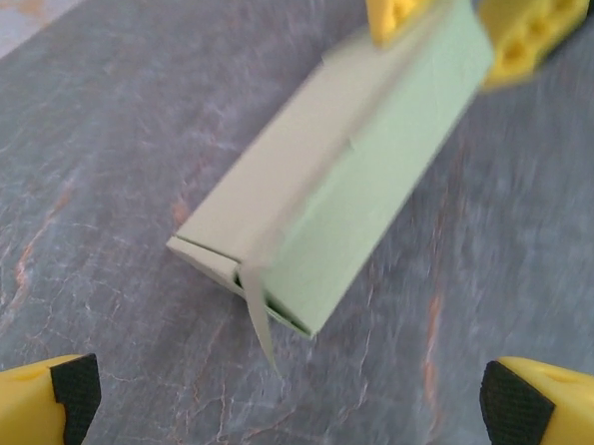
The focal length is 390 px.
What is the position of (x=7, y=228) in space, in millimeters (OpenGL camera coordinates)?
(-212, -5, -280)

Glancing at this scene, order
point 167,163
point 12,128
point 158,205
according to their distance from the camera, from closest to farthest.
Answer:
1. point 158,205
2. point 167,163
3. point 12,128

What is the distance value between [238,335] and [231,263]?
0.08m

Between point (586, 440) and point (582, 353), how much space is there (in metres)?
0.14

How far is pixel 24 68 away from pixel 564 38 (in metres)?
0.47

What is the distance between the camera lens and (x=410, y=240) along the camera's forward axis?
0.22 m

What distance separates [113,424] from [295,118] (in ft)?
0.58

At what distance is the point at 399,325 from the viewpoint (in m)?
0.20

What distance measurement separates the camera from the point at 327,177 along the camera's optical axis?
0.14 m

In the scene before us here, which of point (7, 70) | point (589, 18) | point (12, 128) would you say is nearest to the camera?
point (589, 18)

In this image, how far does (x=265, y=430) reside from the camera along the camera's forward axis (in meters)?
0.18

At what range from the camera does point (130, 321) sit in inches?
8.75

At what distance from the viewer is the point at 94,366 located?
0.308 feet

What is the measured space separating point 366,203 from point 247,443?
0.12 metres

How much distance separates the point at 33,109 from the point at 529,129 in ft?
1.35

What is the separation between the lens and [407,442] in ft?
0.55

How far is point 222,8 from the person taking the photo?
1.318ft

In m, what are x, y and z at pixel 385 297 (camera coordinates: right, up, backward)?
(0.047, -0.040, -0.206)

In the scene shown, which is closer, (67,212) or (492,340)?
(492,340)

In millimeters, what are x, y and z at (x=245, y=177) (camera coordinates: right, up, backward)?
(-24, 21, -183)

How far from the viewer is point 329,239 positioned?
0.463ft

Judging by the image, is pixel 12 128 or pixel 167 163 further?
pixel 12 128

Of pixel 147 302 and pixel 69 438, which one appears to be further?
pixel 147 302
